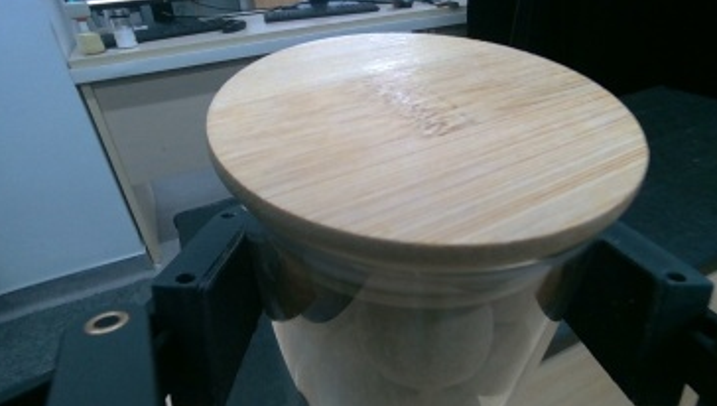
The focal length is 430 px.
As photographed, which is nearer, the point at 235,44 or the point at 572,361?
the point at 572,361

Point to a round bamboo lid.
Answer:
(426, 135)

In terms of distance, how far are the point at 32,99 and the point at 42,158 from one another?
0.178 metres

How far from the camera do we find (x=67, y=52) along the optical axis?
1237 mm

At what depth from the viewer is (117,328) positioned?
6.3cm

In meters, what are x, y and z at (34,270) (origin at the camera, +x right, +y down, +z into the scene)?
(-1.071, 0.225, 1.406)

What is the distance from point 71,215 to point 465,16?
1.525 meters

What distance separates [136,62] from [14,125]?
390 mm

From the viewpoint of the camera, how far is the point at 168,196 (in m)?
1.736

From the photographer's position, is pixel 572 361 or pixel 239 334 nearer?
pixel 239 334

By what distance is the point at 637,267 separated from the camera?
73 millimetres

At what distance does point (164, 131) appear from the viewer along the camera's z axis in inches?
54.88

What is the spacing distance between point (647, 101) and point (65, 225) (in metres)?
1.582

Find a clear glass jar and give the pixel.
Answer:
[406, 359]

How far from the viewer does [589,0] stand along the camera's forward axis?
1256mm

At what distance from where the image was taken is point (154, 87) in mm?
1326

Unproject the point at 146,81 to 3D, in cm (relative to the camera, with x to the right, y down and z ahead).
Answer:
(-65.1, -37.2, 131.2)

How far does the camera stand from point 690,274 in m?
0.070
